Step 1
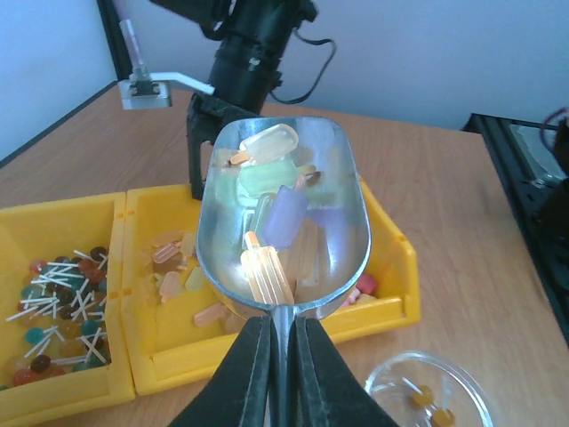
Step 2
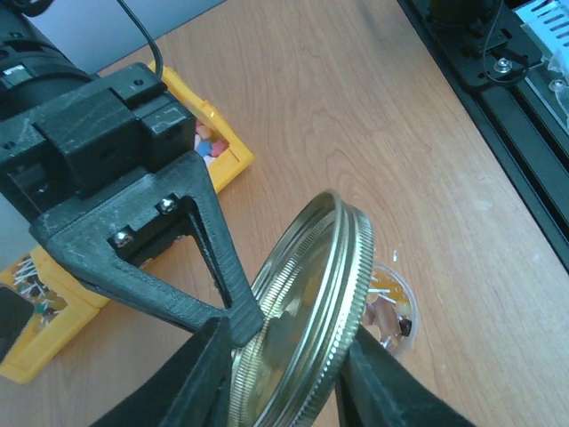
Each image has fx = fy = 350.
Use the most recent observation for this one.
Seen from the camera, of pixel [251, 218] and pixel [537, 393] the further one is pixel [251, 218].
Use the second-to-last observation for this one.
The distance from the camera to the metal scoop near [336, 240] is 12.3 centimeters.
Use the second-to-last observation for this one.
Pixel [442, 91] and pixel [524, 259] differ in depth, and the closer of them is pixel [524, 259].
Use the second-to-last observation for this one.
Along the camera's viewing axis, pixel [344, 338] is 29.3 centimeters out.
